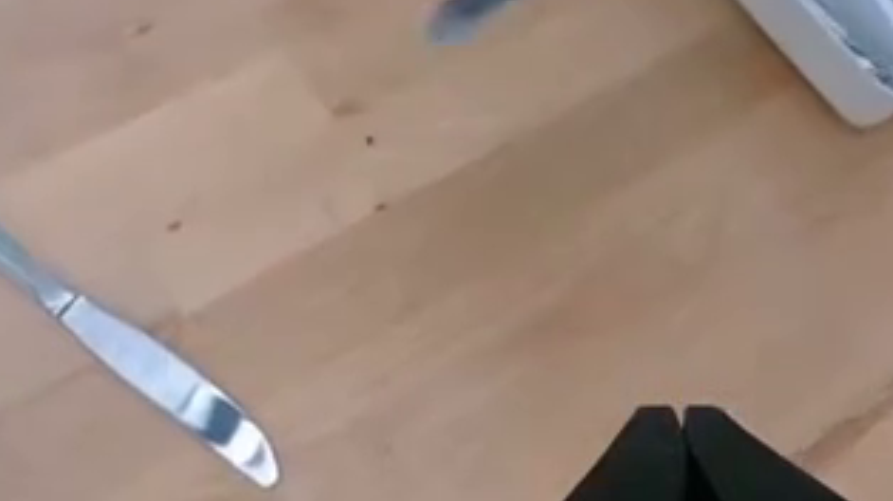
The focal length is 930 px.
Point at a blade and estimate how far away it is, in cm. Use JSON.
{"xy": [129, 351], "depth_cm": 35.9}
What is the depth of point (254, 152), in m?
0.399
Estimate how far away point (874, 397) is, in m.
0.401
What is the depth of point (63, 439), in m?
0.344
